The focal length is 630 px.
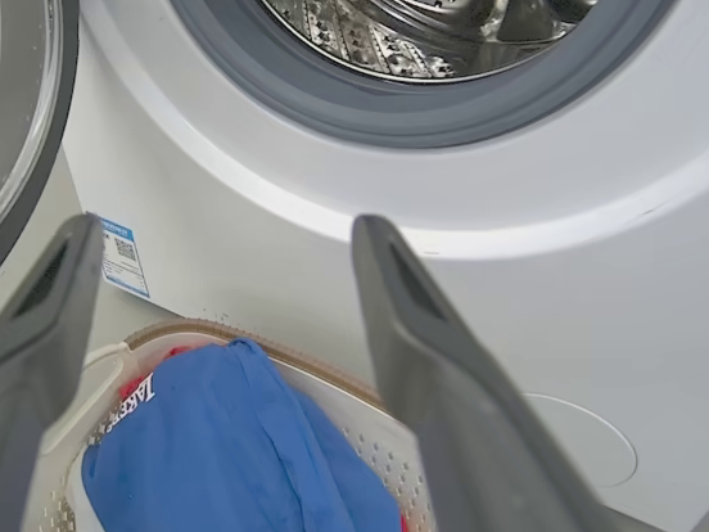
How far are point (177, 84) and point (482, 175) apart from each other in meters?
0.250

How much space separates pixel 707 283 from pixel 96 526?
1.480ft

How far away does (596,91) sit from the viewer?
15.32 inches

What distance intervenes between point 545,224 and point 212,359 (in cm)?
27.0

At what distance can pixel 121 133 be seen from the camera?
21.51 inches

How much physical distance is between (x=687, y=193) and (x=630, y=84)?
0.068m

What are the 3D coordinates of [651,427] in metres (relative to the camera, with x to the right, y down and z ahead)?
(0.207, 0.113, 0.519)

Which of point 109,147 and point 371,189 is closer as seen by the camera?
point 371,189

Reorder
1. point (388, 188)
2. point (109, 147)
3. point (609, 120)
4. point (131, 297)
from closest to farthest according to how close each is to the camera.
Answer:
point (609, 120) < point (388, 188) < point (109, 147) < point (131, 297)

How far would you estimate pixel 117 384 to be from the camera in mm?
530

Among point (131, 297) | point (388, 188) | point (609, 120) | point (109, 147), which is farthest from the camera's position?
point (131, 297)

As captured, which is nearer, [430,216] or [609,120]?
[609,120]

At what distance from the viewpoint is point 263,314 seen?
2.072ft

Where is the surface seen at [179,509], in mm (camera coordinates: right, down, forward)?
(-131, 182, 478)

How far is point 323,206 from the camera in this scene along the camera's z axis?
20.66 inches

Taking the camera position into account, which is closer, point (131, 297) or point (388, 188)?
point (388, 188)

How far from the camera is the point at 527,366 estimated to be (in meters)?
0.525

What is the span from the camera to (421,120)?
44.3cm

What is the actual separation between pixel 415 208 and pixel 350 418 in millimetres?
180

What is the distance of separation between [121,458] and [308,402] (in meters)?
0.157

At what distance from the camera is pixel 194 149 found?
0.527 metres

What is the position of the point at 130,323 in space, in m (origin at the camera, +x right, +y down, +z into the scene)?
(-0.269, 0.071, 0.742)

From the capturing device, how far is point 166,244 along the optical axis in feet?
2.060
